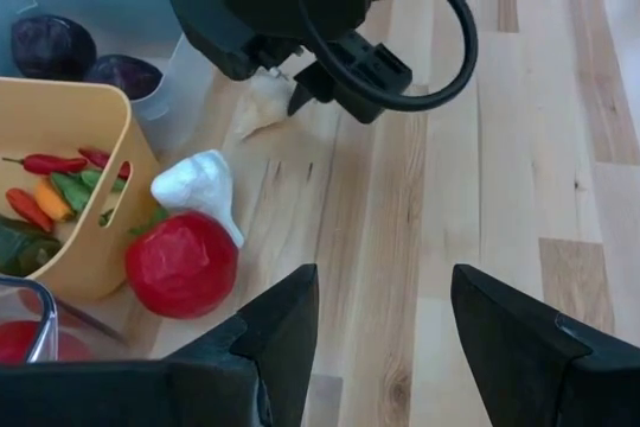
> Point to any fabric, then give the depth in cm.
not found
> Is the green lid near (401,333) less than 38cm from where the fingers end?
can't see any green lid
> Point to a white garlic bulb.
(194,187)
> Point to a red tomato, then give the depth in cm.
(181,263), 22.3cm
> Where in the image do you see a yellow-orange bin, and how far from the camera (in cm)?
(78,131), 29.9cm
